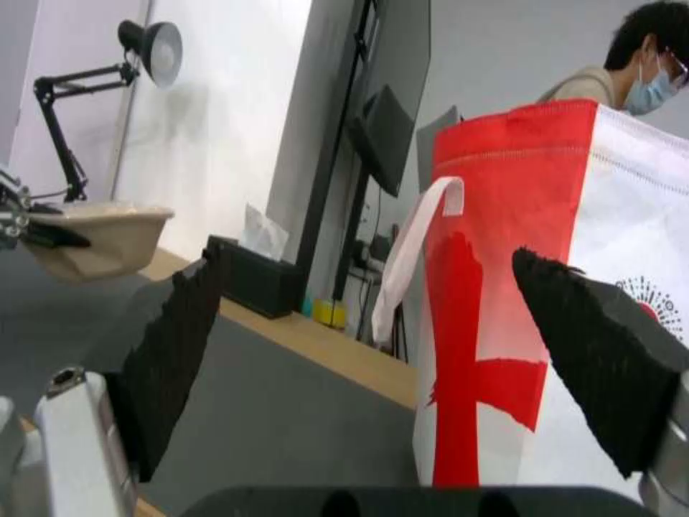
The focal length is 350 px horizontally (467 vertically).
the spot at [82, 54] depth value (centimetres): 112
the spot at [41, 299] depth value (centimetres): 51
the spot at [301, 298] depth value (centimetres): 109
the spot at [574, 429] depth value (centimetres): 20
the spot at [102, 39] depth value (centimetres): 110
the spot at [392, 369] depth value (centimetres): 77
